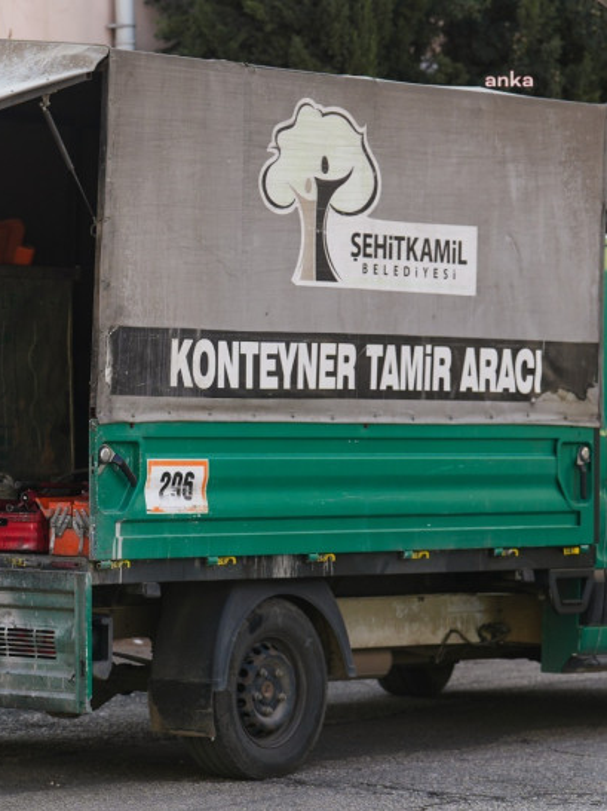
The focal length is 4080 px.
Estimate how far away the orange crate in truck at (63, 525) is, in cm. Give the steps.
Opposite edges: (63, 496), (63, 556)
Physical size ~ 21.5 cm
Size in the image = 556 - 496 = 60 px
Distance = focal length * physical size / size in the image = 4080 * 21.5 / 60 = 1462.0 cm
